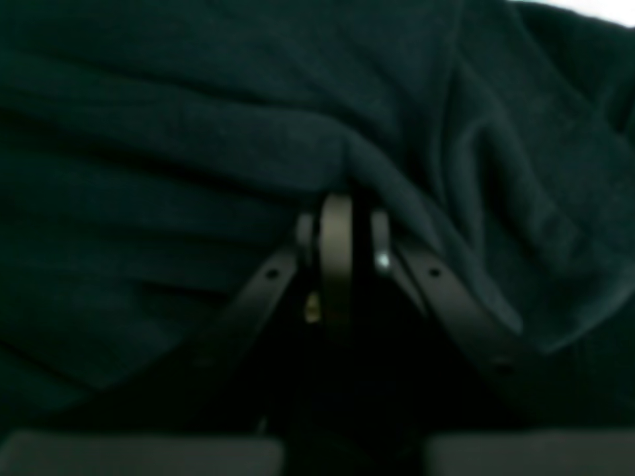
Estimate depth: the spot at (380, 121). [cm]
11.6 cm
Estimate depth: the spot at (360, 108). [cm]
11.6 cm
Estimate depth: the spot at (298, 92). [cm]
11.8 cm
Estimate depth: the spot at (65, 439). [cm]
4.1 cm
